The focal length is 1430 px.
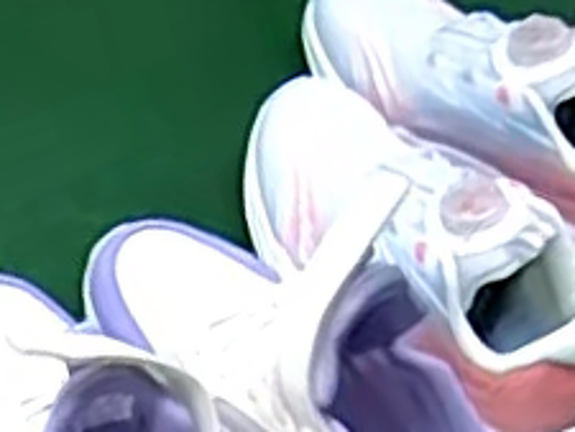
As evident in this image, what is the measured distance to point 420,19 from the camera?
73.6 centimetres

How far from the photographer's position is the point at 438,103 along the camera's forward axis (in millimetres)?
716

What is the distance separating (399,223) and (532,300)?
7.3cm

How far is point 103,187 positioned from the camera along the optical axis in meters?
0.730

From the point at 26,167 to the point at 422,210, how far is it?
21.3 centimetres

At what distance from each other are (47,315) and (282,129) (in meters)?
0.159

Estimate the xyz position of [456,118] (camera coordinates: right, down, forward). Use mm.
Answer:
(83, -48, 715)

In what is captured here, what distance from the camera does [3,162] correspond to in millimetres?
724

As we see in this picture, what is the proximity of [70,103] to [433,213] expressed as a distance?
227 mm

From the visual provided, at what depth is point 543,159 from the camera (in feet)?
2.247

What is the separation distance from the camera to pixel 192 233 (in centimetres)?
66.7

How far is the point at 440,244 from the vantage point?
24.88 inches

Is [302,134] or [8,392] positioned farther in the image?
[302,134]

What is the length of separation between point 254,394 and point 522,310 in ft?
0.481

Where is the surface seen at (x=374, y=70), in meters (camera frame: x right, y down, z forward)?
(0.044, -0.074, 0.734)

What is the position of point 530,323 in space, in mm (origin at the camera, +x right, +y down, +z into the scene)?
(111, 49, 665)

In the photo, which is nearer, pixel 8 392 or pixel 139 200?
pixel 8 392

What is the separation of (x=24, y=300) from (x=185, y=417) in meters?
0.121

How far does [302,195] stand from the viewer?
0.685m

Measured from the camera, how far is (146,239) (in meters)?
0.655
